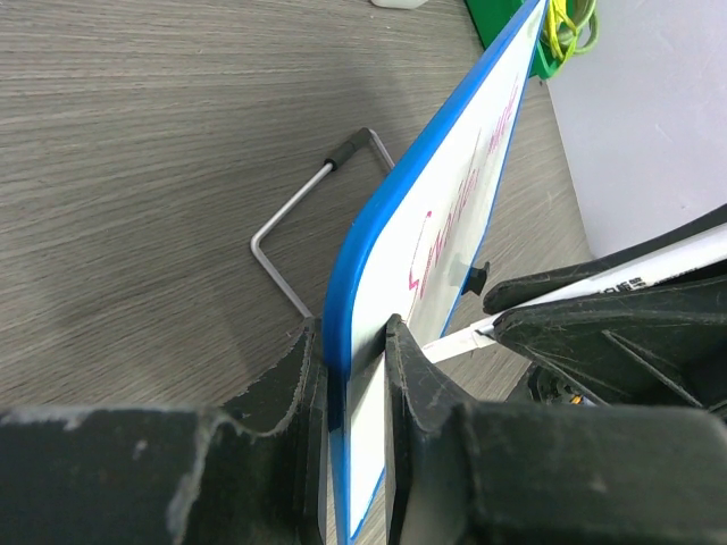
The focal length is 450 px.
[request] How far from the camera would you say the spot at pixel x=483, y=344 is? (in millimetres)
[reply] 170 mm.
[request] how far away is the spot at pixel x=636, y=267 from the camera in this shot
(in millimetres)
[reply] 154 mm.
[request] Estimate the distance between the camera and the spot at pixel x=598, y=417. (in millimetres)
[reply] 34 mm.
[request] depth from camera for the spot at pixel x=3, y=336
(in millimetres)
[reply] 168 mm.
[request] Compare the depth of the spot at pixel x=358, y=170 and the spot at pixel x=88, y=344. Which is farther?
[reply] The spot at pixel x=358, y=170.
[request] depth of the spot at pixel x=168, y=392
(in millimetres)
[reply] 210 mm.
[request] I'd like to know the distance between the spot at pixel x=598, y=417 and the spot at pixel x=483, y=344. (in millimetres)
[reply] 140 mm.
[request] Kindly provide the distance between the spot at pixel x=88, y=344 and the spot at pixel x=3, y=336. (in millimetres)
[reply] 29 mm.
